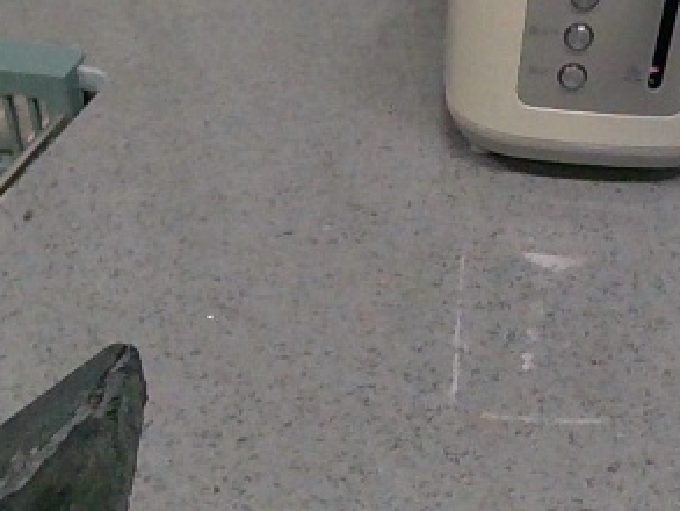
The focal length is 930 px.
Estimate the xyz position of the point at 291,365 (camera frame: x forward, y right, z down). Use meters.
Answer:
(0.376, -0.019, 0.044)

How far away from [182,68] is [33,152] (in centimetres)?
10.8

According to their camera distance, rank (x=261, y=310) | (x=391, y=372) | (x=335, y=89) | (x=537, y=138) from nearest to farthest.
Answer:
(x=391, y=372) < (x=261, y=310) < (x=537, y=138) < (x=335, y=89)

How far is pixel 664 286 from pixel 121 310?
0.242 meters

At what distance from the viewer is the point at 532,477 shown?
12.91 inches

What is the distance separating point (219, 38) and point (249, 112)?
11.5cm

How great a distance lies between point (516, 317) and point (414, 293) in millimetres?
46

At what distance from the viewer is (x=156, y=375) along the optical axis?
1.223 ft

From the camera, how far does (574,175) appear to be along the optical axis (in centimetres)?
49.5

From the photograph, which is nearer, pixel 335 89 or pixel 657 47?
pixel 657 47

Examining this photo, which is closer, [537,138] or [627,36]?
[627,36]

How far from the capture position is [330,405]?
0.358 m

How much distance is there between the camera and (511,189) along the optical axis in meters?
0.484

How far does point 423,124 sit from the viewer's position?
541mm

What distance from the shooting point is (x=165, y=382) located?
37.0cm

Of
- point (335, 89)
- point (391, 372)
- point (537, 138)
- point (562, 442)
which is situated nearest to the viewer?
point (562, 442)

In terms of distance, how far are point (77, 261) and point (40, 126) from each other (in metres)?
0.214

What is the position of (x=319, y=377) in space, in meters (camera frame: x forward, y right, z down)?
(0.371, -0.007, 0.048)

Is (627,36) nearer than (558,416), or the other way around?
(558,416)

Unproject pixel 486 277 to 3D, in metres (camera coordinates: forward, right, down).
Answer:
(0.422, 0.067, 0.010)

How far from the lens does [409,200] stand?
473mm

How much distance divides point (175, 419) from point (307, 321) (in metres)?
0.072

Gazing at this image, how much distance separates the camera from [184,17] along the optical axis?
2.212 ft
